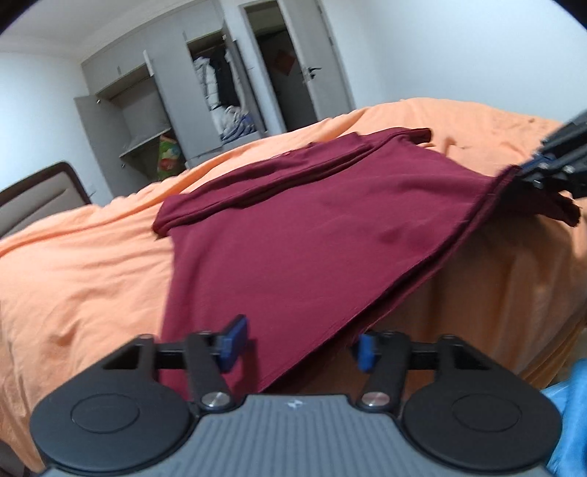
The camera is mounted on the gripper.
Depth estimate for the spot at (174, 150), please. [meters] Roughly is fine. 2.65 meters
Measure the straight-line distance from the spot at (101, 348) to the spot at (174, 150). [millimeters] 3040 millimeters
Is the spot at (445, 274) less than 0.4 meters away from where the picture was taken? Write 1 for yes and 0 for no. 1
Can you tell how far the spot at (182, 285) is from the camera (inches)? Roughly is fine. 8 inches
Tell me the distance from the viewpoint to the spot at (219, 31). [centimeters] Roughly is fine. 207 centimeters
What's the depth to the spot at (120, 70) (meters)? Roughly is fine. 2.02 meters
